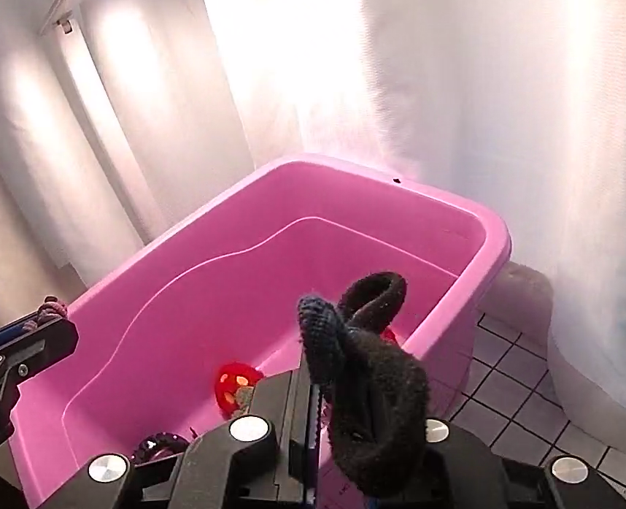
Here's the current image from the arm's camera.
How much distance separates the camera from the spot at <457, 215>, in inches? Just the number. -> 12.5
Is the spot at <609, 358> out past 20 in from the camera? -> no
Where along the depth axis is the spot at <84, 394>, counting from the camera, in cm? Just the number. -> 36.2
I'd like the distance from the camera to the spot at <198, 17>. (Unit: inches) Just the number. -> 18.3
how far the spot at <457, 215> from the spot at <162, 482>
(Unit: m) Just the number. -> 0.285
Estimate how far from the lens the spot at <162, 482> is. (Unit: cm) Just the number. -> 7.8
